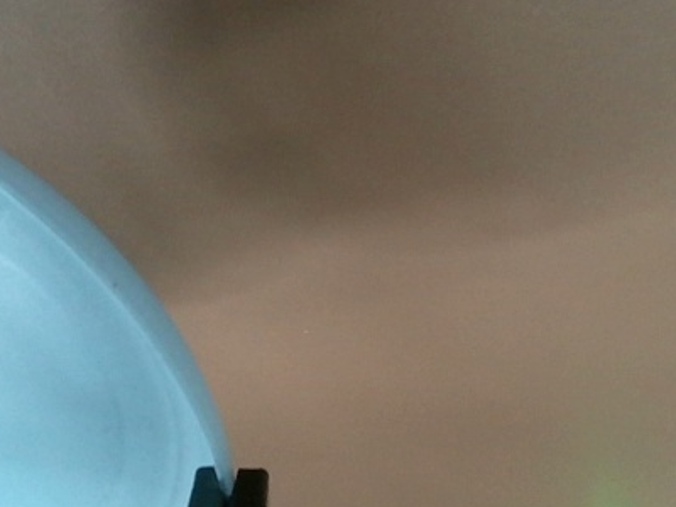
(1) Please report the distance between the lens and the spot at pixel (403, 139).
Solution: 29.6 centimetres
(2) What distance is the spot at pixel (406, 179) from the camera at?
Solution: 31.0 centimetres
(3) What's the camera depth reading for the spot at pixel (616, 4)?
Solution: 24.5 centimetres
